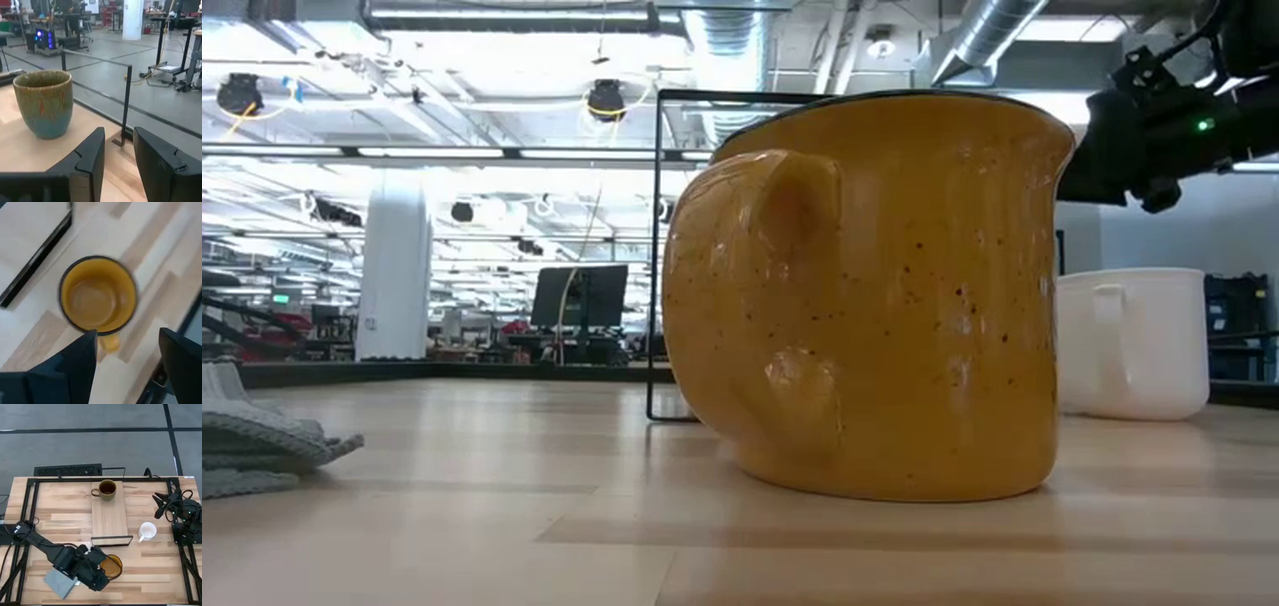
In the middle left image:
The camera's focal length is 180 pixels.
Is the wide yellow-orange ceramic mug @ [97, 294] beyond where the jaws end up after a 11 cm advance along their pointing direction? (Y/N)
Y

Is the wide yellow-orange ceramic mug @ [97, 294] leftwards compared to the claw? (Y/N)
Y

